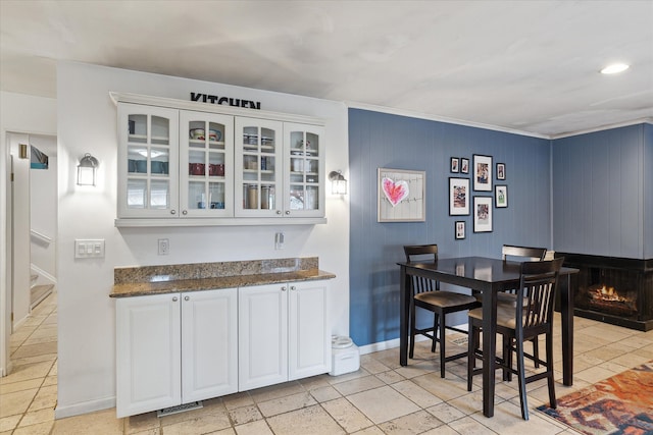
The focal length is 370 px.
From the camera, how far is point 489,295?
2537mm

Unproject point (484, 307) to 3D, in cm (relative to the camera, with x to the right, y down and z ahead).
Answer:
(111, 63, 257)

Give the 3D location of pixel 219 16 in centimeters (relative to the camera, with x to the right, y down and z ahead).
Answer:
(-59, -112, 203)

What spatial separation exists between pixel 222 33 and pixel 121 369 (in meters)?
2.23

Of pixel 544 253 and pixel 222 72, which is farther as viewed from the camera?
pixel 544 253

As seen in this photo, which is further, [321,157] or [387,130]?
[387,130]

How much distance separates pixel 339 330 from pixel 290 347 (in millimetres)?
782

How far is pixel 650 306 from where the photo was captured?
4.36 metres

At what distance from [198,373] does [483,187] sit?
3.76 m

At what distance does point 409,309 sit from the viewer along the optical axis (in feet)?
11.8

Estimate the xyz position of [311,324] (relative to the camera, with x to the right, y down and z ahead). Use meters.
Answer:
(-0.12, 0.86, 2.94)

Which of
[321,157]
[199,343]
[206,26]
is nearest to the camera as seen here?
[206,26]

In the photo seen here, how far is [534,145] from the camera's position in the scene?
5.08 metres

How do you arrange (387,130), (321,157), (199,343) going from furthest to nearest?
(387,130) → (321,157) → (199,343)

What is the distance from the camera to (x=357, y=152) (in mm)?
3639

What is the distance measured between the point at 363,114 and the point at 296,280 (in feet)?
6.02

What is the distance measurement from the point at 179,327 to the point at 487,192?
3828 millimetres

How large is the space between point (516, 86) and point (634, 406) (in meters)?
2.64

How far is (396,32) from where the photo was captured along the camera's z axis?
2.21 meters

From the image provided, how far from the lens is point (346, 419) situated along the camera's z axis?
2.50 metres

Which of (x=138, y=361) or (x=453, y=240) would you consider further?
(x=453, y=240)

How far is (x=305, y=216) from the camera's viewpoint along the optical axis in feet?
10.2

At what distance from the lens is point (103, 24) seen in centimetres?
210
